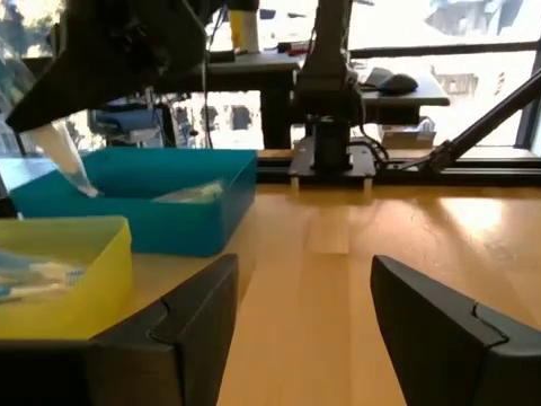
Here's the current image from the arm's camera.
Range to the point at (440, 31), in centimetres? Looks like 267.7cm.
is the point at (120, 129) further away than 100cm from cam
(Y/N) Y
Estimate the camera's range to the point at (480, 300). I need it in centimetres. That's 30.6cm.
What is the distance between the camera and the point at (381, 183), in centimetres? 55.2cm.
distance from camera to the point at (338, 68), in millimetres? 496mm from the camera.
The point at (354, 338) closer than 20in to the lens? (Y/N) Y
